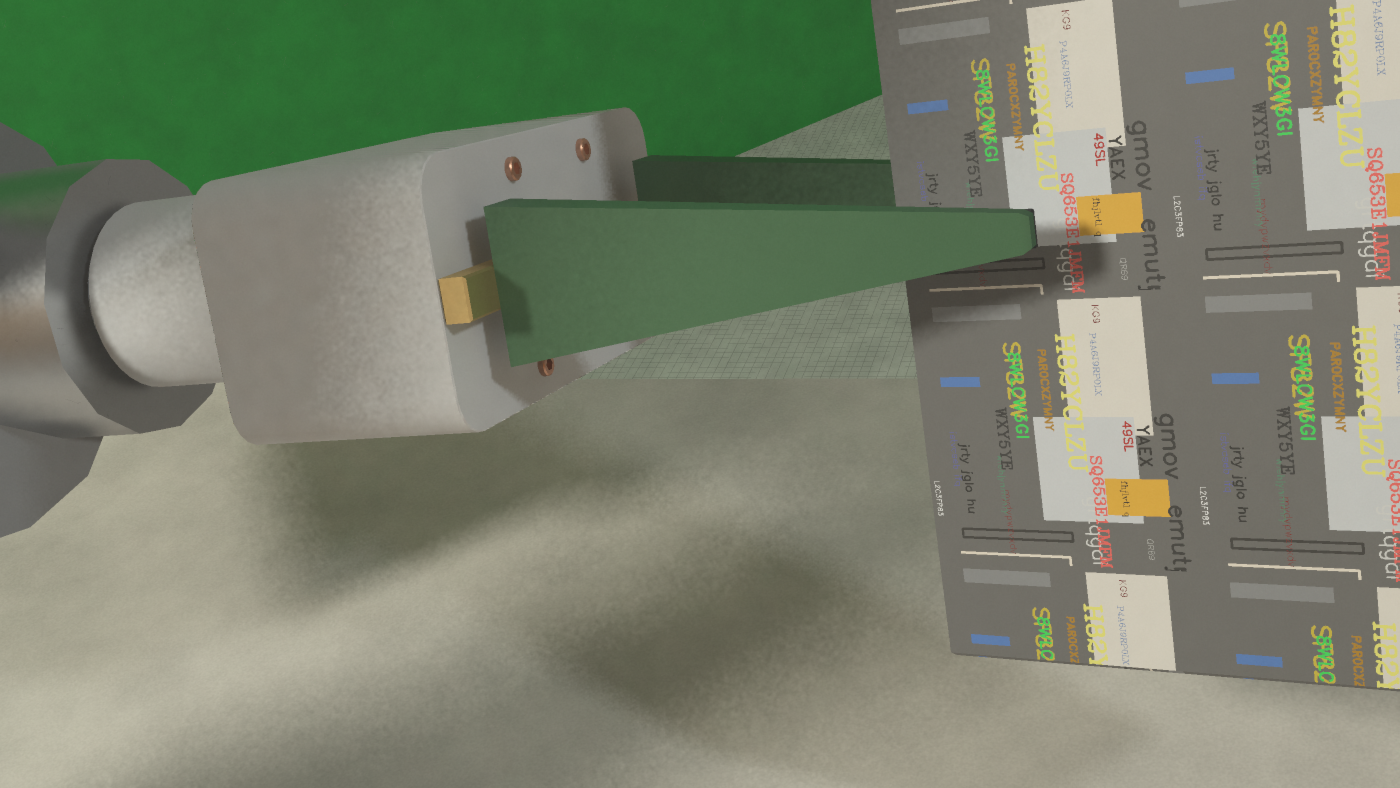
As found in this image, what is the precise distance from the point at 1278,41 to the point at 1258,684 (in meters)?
0.177

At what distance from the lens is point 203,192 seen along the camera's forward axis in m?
0.342

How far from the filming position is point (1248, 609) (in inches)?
12.41

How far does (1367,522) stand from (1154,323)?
0.050 meters

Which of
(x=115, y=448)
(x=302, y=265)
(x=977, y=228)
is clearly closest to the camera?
(x=977, y=228)

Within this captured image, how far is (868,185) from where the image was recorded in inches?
14.81

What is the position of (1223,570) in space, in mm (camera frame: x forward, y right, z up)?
(316, 95, -32)

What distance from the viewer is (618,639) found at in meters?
0.463

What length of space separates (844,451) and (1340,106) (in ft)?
0.828

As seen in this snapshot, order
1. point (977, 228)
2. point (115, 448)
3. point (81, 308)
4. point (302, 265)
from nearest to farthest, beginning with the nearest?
point (977, 228), point (302, 265), point (81, 308), point (115, 448)

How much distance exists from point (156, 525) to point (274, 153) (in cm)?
193.0

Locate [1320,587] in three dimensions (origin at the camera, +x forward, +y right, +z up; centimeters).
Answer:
(30.7, 11.0, -3.4)

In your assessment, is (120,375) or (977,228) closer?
(977,228)

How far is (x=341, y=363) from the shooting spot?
33.6 centimetres

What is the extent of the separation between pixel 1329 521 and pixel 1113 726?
0.115m

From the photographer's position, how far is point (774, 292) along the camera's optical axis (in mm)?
317

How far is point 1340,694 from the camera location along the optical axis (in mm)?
400

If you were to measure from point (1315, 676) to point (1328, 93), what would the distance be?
0.104 meters

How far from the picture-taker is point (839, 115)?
287.4 cm

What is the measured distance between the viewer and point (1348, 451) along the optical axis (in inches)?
11.75

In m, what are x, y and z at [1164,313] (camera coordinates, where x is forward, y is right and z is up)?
(0.310, 0.083, 0.014)

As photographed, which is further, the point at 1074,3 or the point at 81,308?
the point at 81,308

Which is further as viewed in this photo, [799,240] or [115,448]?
[115,448]
